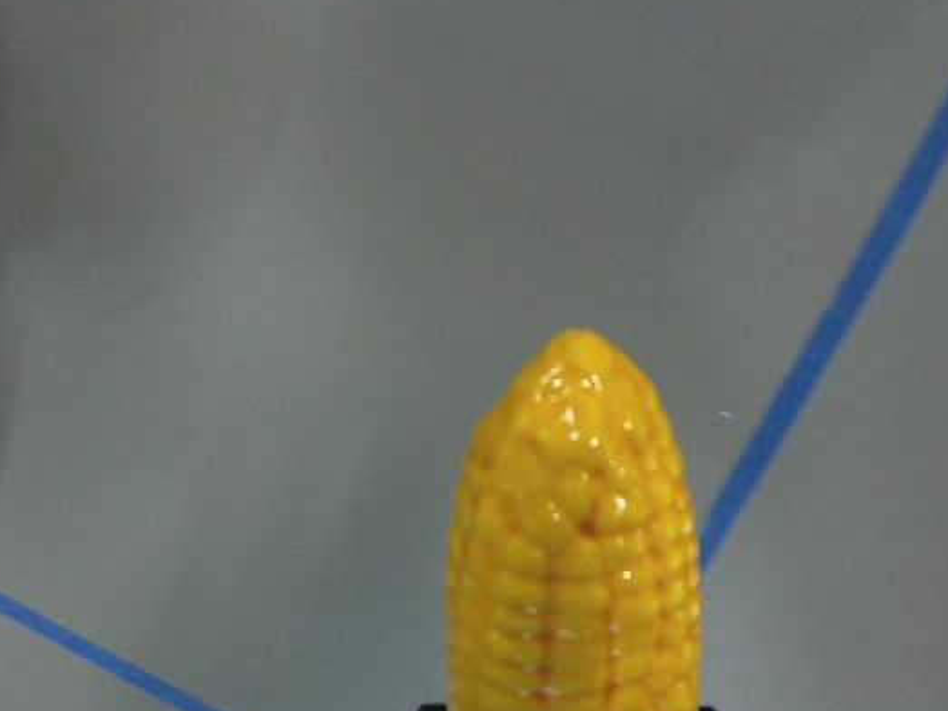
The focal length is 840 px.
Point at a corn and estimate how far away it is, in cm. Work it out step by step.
Position in the image: (575, 599)
Edge pixels: (452, 530), (695, 530)
Span in pixels = 695 - 452 = 243 px
Physical span: about 4.3 cm
Distance from the camera = focal length * physical span / span in pixels = 840 * 4.3 / 243 = 14.9 cm
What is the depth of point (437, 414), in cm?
31.6
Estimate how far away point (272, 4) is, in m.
0.288
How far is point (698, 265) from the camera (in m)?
0.283
